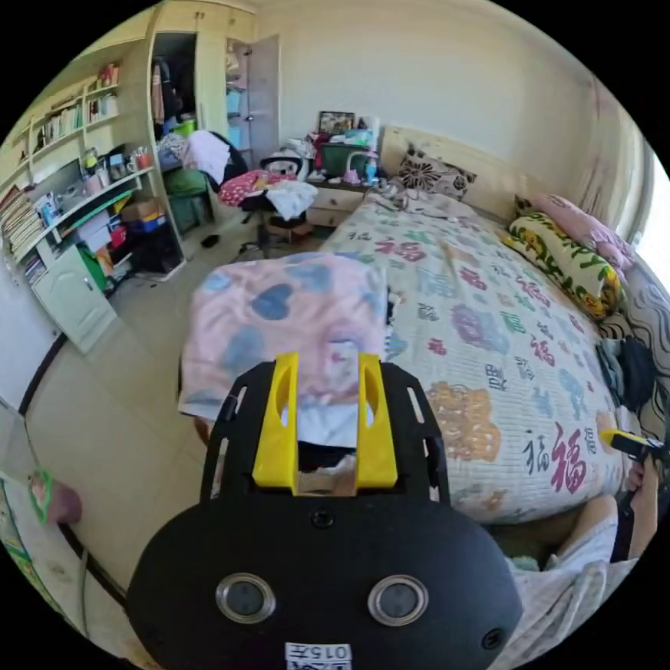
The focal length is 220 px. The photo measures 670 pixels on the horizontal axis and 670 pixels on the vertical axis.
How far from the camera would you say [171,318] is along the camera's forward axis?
1296mm

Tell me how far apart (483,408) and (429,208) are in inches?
64.04

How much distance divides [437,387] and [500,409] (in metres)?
0.187

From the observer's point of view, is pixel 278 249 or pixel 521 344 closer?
pixel 521 344

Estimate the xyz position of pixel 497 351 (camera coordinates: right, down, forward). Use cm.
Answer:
(49.6, 4.1, 54.6)

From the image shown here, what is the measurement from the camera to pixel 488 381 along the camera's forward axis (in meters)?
0.475

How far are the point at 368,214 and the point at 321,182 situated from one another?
975 millimetres

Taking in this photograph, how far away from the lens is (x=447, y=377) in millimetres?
480

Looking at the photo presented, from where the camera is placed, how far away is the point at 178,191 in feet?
4.937

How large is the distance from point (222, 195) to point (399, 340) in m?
1.321

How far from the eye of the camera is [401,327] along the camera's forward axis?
0.579m

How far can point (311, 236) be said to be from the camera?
2.044 m

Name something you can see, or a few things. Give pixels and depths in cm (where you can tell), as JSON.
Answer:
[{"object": "pink pants", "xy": [287, 322]}, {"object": "bed", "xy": [494, 334], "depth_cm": 59.3}]

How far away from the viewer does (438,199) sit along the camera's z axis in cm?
155.4

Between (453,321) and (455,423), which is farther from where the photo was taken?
(453,321)

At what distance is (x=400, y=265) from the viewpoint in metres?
0.808

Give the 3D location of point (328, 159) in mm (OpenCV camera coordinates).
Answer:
(-51, -1761, 1753)

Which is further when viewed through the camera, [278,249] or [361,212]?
[278,249]
